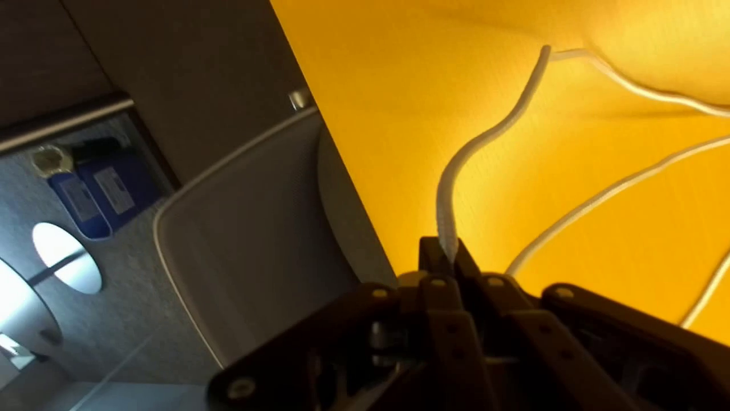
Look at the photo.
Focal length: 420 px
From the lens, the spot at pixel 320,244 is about 65.7cm away.
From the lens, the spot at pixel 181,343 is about 273.2cm away.
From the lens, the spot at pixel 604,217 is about 44.6cm away.
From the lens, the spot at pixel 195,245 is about 46.9cm away.
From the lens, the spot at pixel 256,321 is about 54.9cm away.
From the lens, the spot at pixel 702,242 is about 42.1cm away.
